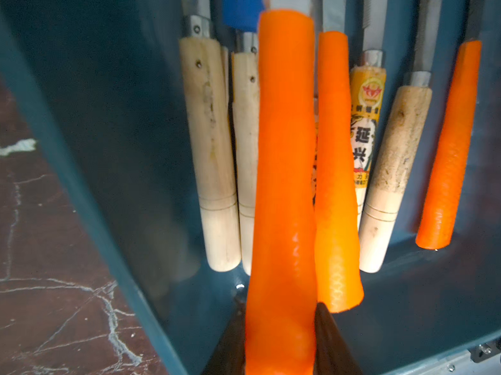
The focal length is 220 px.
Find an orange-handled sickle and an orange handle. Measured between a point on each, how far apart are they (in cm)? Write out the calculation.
Orange-handled sickle: at (337, 244), depth ≈ 12.4 cm
Orange handle: at (441, 203), depth ≈ 17.2 cm
Gap across the image ≈ 9.8 cm
Depth gap = 17.2 - 12.4 = 4.8 cm
Total distance = √(gap across the image² + depth gap²) = √(9.8² + 4.8²) = 10.9 cm
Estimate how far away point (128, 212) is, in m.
0.09
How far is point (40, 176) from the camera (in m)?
0.13
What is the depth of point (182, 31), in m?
0.11
